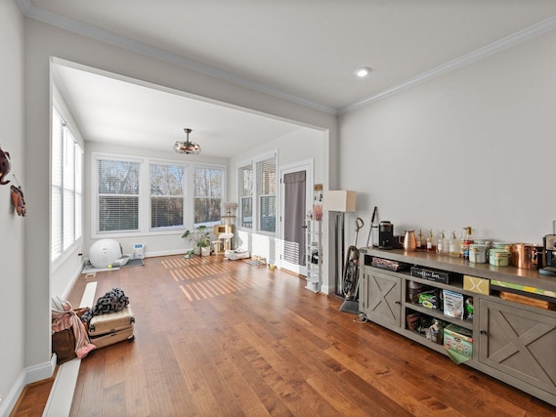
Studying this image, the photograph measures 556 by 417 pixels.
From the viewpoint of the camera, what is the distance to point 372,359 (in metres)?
2.22

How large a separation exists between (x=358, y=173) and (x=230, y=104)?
6.53ft

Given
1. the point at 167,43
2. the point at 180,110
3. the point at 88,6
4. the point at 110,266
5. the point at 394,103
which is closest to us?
the point at 88,6

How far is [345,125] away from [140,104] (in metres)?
3.01

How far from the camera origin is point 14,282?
1.77 m

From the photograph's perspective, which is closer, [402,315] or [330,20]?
[330,20]

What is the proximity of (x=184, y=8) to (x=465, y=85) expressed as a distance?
2.69 metres

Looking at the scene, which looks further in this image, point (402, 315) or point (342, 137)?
point (342, 137)

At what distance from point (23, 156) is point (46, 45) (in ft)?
2.93

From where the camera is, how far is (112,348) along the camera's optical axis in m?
2.46

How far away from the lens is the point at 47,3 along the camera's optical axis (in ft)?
6.18

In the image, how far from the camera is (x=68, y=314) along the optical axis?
92.2 inches

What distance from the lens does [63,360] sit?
2204 mm

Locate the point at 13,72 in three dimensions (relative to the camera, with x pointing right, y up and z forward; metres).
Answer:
(-1.80, 0.92, 1.75)

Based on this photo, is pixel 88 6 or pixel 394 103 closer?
pixel 88 6

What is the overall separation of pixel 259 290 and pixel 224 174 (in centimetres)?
449

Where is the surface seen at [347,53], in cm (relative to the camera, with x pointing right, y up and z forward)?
(68, 151, 245)

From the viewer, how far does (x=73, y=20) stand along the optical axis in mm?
2058

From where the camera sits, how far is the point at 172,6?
190cm

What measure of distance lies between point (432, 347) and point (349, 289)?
124 centimetres

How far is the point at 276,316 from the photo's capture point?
10.1 ft

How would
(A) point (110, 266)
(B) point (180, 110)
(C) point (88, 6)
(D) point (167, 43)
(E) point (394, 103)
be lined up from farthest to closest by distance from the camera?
1. (A) point (110, 266)
2. (B) point (180, 110)
3. (E) point (394, 103)
4. (D) point (167, 43)
5. (C) point (88, 6)

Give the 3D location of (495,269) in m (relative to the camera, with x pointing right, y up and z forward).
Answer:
(1.75, -0.49, 2.01)
